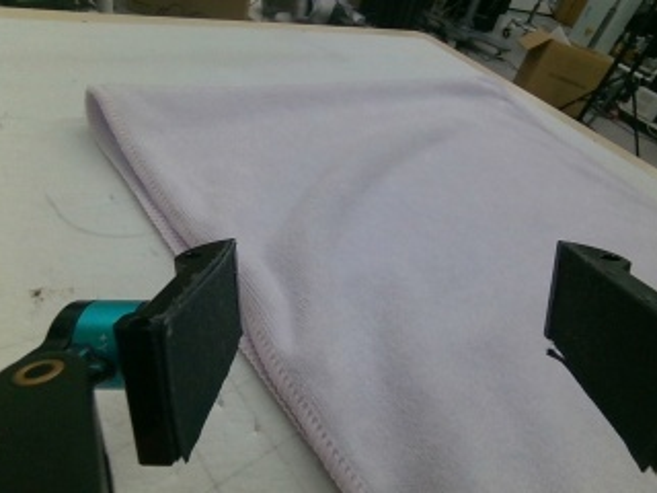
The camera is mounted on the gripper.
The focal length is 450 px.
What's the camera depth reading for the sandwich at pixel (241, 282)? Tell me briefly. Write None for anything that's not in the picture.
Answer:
None
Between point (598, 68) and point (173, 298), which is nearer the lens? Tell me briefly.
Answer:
Point (173, 298), I think.
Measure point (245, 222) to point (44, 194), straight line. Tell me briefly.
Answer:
Just about 8 cm.
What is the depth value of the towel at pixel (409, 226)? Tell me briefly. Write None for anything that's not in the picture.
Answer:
Somewhere near 24 cm.
